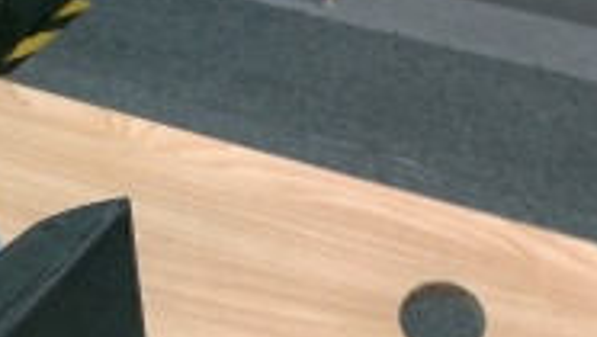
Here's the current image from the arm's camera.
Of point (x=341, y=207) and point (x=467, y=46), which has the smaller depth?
point (x=341, y=207)
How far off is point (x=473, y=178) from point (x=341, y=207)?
roughly 0.88 metres
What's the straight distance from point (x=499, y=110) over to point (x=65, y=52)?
roughly 0.95 metres
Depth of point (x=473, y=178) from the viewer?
roughly 1.28 metres
